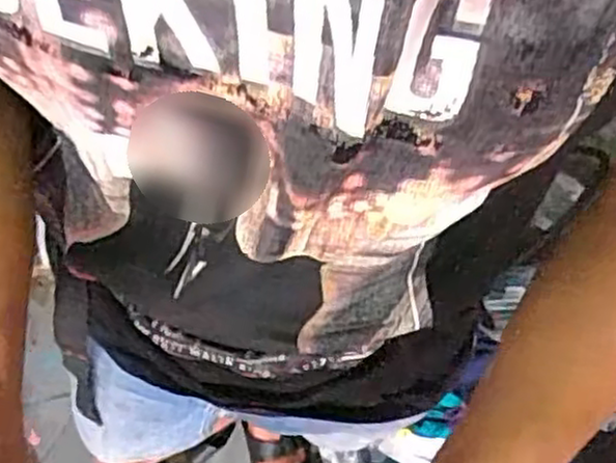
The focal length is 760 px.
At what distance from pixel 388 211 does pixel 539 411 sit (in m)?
0.116

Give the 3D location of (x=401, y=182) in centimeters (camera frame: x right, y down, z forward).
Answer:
(3.5, -1.8, 28.4)

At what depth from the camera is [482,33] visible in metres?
0.231

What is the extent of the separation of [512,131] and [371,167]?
0.051 metres

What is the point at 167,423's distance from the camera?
29.57 inches

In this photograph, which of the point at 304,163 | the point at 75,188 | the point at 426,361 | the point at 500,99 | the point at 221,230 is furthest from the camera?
the point at 426,361

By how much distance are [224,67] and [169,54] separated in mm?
19

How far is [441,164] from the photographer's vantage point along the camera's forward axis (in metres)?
0.273

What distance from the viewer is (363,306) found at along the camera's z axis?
428 mm

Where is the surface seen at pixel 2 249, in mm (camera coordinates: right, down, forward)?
(-148, 9, 365)

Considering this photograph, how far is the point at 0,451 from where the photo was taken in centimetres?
30.0

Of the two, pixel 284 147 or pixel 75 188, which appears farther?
pixel 75 188

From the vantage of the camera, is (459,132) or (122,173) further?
(122,173)

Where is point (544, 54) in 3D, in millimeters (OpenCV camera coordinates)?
(70, -52, 231)

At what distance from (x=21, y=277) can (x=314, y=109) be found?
0.628ft

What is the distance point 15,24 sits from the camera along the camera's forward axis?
0.281 m

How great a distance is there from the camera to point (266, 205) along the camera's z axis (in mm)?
297

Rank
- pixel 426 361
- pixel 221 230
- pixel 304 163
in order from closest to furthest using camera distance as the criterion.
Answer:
pixel 304 163 < pixel 221 230 < pixel 426 361

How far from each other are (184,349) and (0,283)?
0.499 feet

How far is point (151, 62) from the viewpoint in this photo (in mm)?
269

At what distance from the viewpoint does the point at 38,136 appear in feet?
1.456

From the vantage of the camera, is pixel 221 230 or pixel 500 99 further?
pixel 221 230

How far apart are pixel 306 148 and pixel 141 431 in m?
0.565
